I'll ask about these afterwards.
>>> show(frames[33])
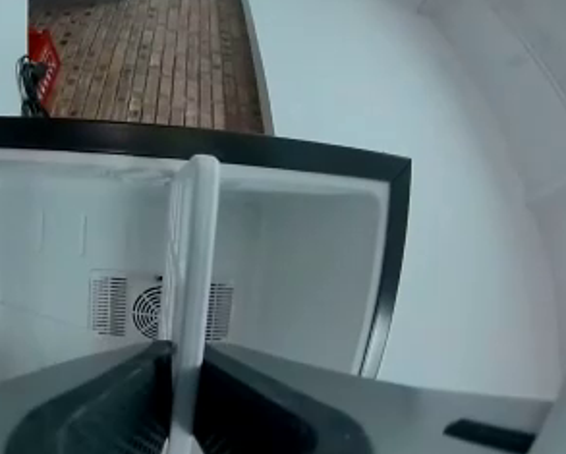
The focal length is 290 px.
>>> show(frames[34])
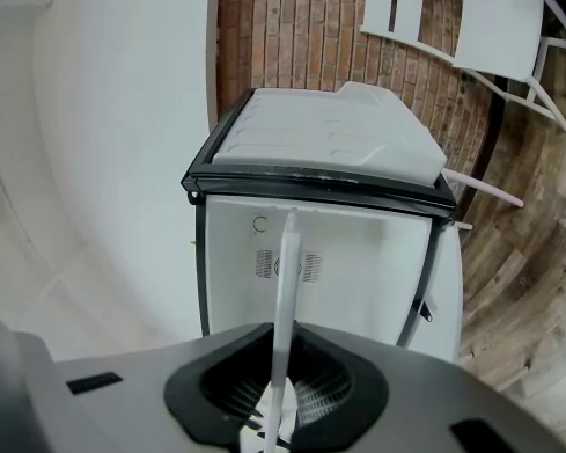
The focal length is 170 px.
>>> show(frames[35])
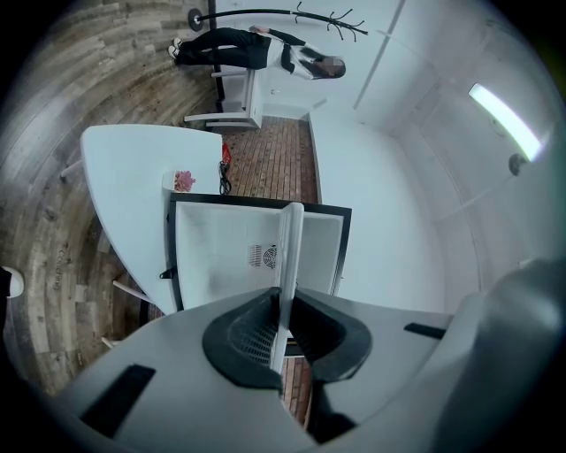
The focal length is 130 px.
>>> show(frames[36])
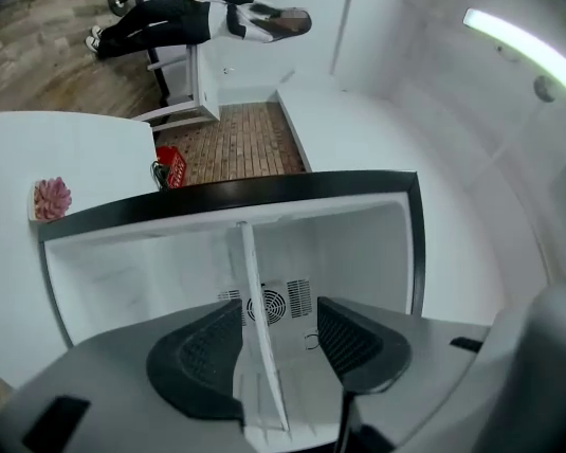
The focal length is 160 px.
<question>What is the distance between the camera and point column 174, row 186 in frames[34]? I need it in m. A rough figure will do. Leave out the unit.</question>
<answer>0.79</answer>
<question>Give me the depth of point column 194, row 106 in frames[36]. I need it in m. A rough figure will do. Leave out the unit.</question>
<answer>0.88</answer>
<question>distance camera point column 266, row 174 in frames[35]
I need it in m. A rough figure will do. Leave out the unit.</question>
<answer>1.24</answer>
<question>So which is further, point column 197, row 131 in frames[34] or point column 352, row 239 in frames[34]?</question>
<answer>point column 197, row 131 in frames[34]</answer>
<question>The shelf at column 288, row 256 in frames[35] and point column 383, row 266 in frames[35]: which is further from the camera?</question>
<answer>point column 383, row 266 in frames[35]</answer>
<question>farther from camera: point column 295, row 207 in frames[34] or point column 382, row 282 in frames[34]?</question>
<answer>point column 382, row 282 in frames[34]</answer>
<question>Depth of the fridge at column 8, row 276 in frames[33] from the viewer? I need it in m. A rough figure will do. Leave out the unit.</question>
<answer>0.27</answer>
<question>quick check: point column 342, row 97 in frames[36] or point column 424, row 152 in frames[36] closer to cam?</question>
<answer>point column 424, row 152 in frames[36]</answer>
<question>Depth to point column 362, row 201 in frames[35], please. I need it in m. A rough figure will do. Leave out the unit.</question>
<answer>1.12</answer>
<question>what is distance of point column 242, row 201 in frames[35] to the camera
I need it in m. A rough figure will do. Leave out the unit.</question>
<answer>0.28</answer>
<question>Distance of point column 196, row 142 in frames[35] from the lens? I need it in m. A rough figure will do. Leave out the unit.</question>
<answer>0.37</answer>
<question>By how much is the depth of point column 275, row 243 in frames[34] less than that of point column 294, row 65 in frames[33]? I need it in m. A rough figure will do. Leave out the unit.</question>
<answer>0.73</answer>
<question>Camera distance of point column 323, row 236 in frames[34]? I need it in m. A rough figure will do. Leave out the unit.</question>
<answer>0.48</answer>
